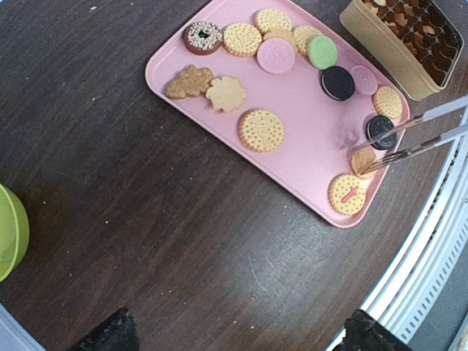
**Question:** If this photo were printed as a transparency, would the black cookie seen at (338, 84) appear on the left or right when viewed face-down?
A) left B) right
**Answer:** A

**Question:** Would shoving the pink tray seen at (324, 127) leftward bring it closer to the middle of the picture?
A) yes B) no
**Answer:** A

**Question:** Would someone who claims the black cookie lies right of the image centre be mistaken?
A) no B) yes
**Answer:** A

